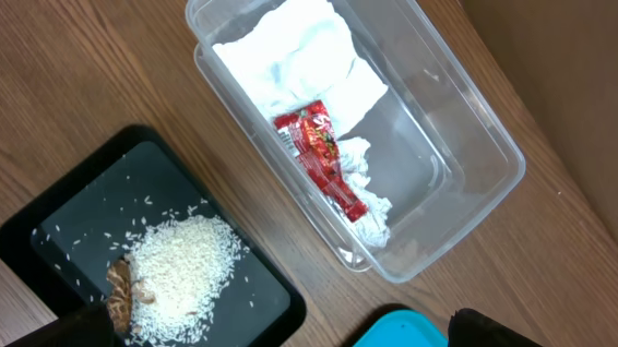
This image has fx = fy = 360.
Would the gripper have to move left or right to meet the black tray at (132, 170)? Reply in plain English.

With the gripper as reference, the black tray at (132, 170) sits to the left.

how far to the red wrapper at (305, 127) from the fingertips
Answer in inches. Reply in plain English.

Measured from the fingertips, the red wrapper at (305, 127) is 12.0 inches away.

how far forward along the approach axis is the black tray at (132, 170) relative to the finger tips
Answer in inches. Reply in plain English.

Measured along the approach axis, the fingertips are short of the black tray at (132, 170) by 11.2 inches.

